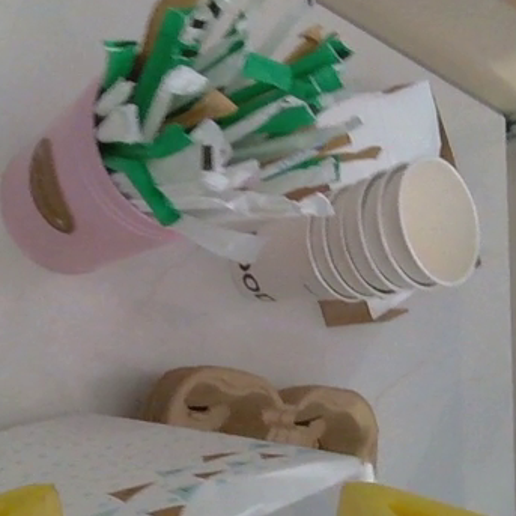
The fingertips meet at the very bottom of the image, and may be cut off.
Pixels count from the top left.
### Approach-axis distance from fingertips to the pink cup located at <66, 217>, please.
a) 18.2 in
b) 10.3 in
b

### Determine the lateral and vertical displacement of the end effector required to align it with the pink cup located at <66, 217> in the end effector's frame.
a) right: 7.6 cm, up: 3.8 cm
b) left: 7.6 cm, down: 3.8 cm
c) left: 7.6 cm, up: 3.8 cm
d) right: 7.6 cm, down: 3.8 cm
b

